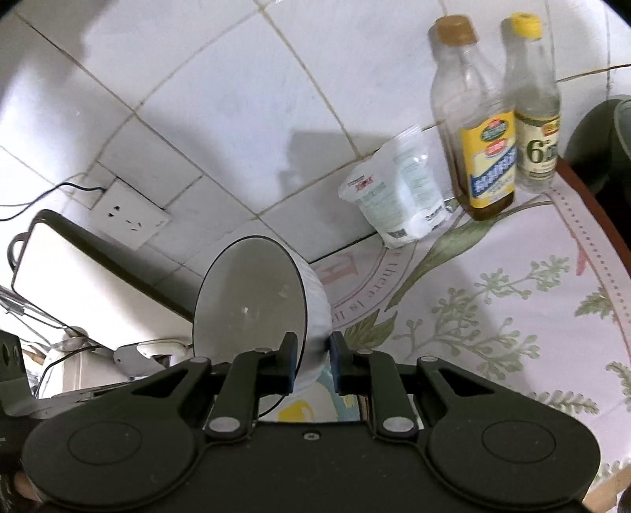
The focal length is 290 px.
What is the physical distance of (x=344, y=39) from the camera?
0.641 feet

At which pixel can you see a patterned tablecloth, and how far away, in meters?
[493, 315], 0.293 meters

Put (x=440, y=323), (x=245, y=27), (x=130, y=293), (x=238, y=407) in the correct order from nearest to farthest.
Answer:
(x=238, y=407)
(x=245, y=27)
(x=440, y=323)
(x=130, y=293)

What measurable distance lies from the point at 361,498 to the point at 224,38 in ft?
0.937

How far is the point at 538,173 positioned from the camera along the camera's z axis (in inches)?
10.86

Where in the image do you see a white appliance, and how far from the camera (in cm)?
(79, 264), 32.8 cm

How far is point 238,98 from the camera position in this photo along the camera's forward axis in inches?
9.18

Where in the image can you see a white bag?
[398, 193]

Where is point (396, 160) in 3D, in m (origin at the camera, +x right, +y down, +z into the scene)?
(0.096, -0.126, 0.295)

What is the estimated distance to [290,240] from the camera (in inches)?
16.53

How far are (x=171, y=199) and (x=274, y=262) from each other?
0.730 feet

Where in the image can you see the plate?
[316,406]

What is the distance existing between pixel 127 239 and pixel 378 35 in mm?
382

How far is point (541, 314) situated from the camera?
261 millimetres

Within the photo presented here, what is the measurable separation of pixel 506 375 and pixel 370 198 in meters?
0.256

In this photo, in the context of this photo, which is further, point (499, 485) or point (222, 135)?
point (222, 135)

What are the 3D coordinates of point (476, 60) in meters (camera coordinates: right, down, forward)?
(0.152, -0.195, 0.180)

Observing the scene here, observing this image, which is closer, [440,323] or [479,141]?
[479,141]

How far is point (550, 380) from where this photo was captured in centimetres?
22.6

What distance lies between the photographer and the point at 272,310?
17.6 cm

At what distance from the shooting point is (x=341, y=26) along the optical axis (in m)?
0.184
